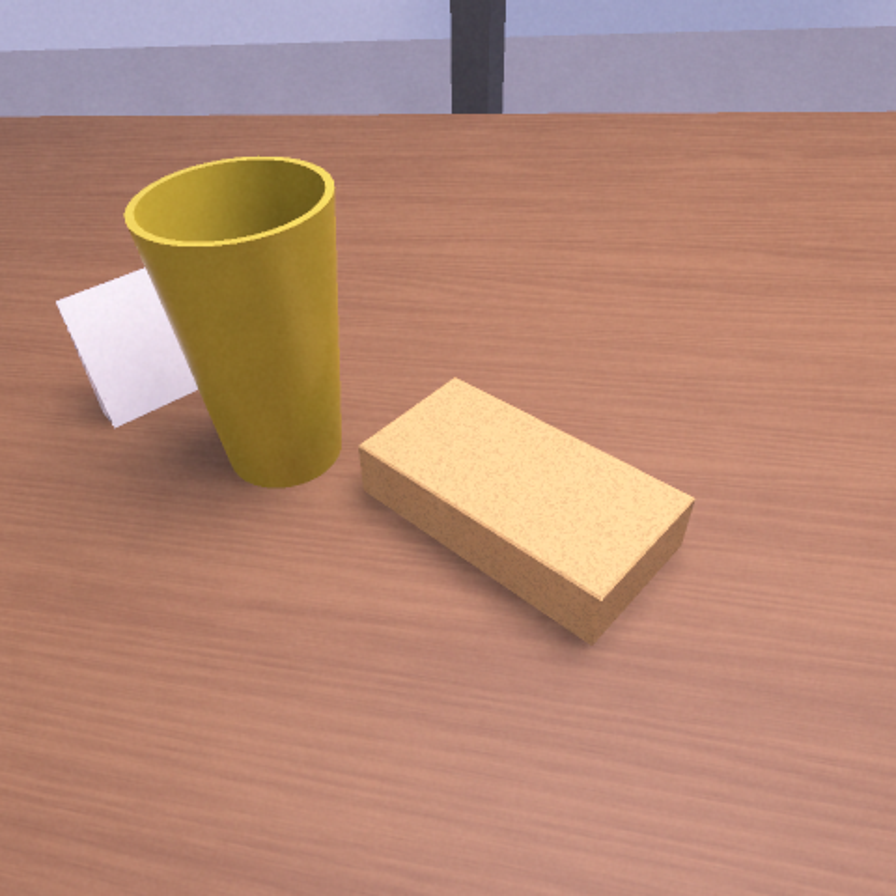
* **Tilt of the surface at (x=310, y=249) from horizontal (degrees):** 85
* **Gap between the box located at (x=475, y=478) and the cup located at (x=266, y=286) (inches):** 0.7
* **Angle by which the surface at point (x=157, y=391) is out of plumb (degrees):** 15
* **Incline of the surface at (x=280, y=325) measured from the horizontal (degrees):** 85
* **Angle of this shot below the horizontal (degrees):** 42
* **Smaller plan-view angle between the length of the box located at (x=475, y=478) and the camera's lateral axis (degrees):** 41
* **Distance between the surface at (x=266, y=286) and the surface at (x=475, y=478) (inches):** 3.8
